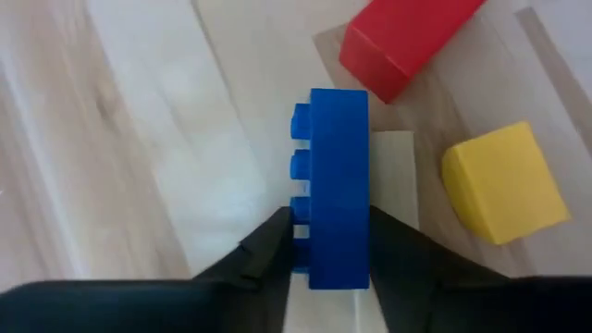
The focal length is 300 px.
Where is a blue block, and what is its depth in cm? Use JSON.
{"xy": [335, 180], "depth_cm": 9.0}
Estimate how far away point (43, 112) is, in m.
0.13
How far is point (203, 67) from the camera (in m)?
0.13
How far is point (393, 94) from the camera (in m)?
0.12
